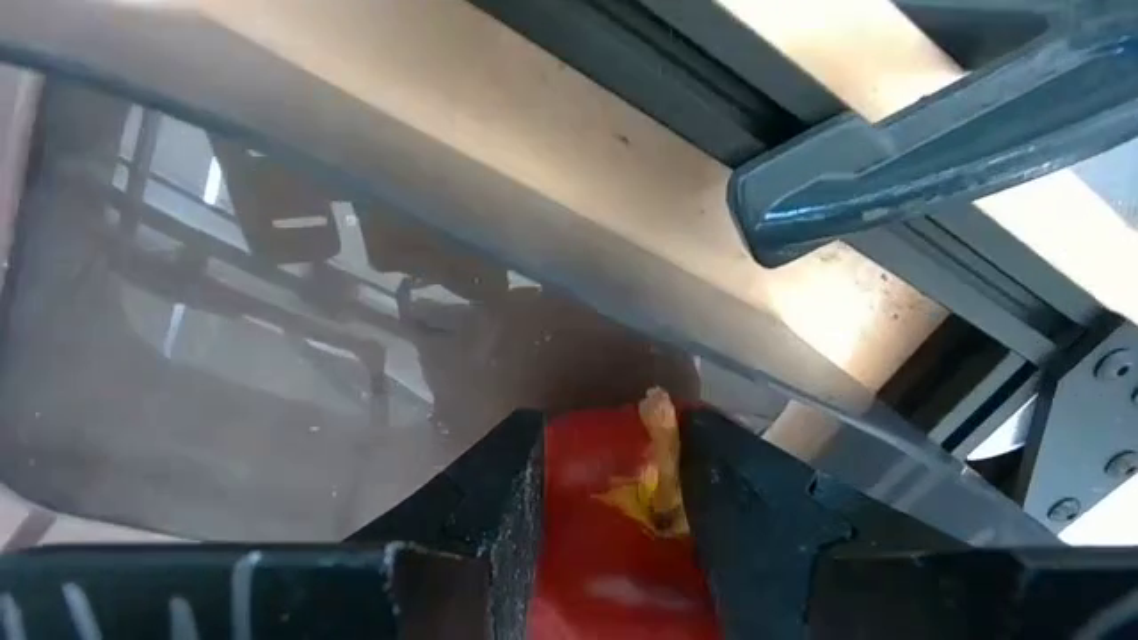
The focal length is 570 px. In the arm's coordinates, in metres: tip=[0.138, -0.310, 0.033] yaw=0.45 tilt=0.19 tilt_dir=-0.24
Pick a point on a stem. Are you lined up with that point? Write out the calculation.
Stem: at (662, 436)
Going straight down, the gripper lands at: (620, 420)
Gap right in the picture ≈ 0.005 m
Gap up in the picture ≈ 0.002 m
Picture right, in the arm's axes = (cos(yaw), sin(yaw)) = (cos(0.45), sin(0.45)) = (0.900, 0.435)
Picture up, in the arm's axes = (-sin(yaw), cos(yaw)) = (-0.435, 0.900)
Move = gap right × picture right + gap up × picture up = 0.005 × (0.900, 0.435) + 0.002 × (-0.435, 0.900) = (0.004, 0.004) m
Target = tip + move = (0.138, -0.310) + (0.004, 0.004) = (0.142, -0.306) m
Length of the move = √(0.004² + 0.004²) = 0.006 m
Lined up (within 0.02 m)? 0.006 < 0.02, so yes
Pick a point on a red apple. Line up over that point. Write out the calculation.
Red apple: at (596, 532)
Going straight down, the gripper lands at: (620, 420)
Gap right in the picture ≈ -0.007 m
Gap up in the picture ≈ -0.009 m
Picture right, in the arm's axes = (cos(yaw), sin(yaw)) = (cos(0.45), sin(0.45)) = (0.900, 0.435)
Picture up, in the arm's axes = (-sin(yaw), cos(yaw)) = (-0.435, 0.900)
Move = gap right × picture right + gap up × picture up = -0.007 × (0.900, 0.435) + (-0.009) × (-0.435, 0.900) = (-0.002, -0.011) m
Target = tip + move = (0.138, -0.310) + (-0.002, -0.011) = (0.136, -0.321) m
Length of the move = √((-0.002)² + (-0.011)²) = 0.011 m
Lined up to begin with (within 0.02 m)? 0.011 < 0.02, so yes
